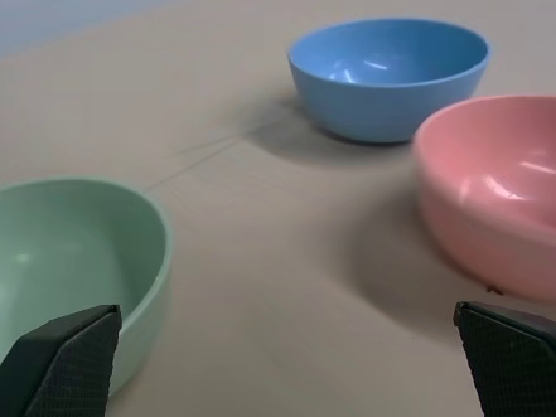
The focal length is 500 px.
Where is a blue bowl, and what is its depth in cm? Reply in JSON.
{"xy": [387, 72], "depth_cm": 38.2}
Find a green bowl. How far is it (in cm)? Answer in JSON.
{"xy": [20, 256], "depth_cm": 25.5}
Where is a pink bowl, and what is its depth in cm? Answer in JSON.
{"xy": [530, 179], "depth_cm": 27.5}
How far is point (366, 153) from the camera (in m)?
0.337
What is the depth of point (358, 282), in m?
0.245
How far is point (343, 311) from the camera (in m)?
0.233
